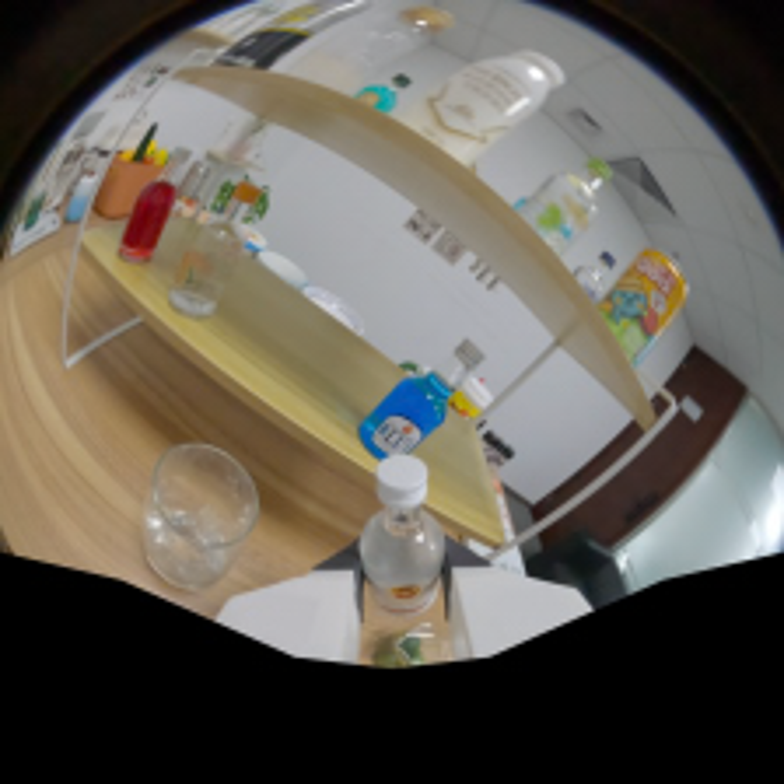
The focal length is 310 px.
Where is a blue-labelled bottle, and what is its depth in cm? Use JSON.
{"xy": [407, 421], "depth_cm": 19.4}
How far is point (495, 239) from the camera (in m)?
0.164
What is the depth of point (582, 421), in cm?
230.3
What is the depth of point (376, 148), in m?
0.139
